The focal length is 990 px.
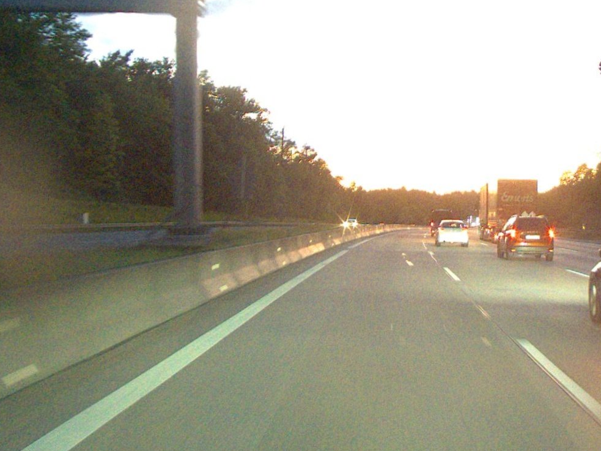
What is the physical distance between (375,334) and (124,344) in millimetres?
3007

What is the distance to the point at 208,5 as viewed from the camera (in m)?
23.5

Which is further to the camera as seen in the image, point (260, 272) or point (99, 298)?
point (260, 272)

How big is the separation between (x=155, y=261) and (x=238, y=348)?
4001 millimetres

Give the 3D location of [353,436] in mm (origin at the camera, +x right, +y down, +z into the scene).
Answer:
(350, 1331, 6574)

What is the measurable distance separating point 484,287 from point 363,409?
13.0 metres

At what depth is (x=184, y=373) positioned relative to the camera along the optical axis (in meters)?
9.26

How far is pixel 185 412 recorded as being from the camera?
7431 millimetres

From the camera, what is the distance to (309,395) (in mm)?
8070

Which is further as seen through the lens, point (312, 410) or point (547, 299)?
point (547, 299)

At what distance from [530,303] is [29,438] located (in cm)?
1147

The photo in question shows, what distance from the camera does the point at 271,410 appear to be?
7491 millimetres

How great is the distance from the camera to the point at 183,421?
7138 mm

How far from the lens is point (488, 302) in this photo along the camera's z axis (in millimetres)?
16566

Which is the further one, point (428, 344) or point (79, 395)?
point (428, 344)

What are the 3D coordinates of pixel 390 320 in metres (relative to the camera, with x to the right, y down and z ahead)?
(1.25, 1.26, 13.63)

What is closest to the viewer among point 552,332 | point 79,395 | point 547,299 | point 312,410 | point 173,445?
point 173,445

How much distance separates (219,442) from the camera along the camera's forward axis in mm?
6454

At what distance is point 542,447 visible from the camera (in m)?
6.21

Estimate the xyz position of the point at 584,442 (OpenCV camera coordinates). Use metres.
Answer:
(1.85, 1.35, 6.30)

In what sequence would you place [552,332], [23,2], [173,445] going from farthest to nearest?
[23,2] > [552,332] > [173,445]

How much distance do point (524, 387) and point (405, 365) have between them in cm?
162

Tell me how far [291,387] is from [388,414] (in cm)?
139
